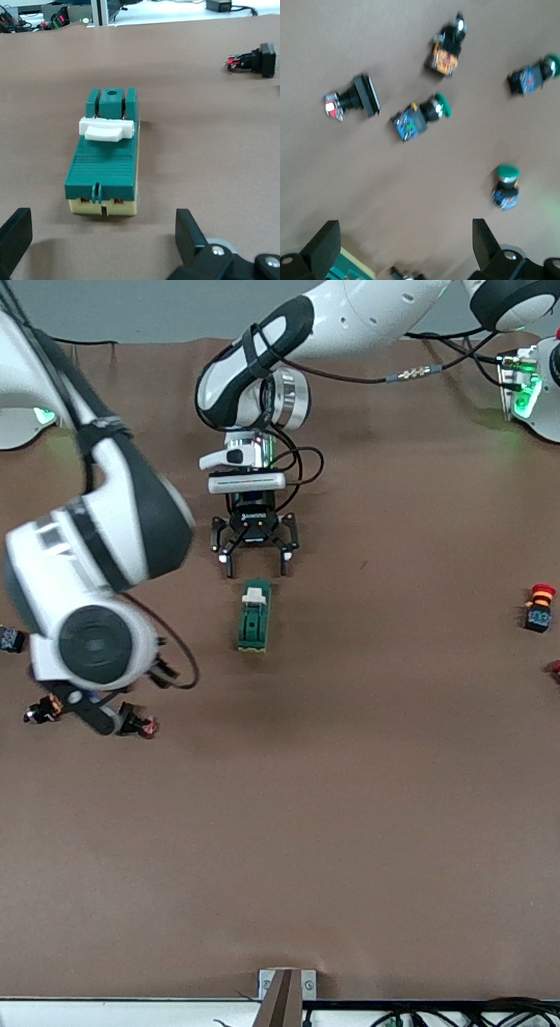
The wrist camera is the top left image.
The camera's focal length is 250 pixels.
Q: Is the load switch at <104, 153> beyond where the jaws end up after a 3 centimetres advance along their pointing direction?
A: No
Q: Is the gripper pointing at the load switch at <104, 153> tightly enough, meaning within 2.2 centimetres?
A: No
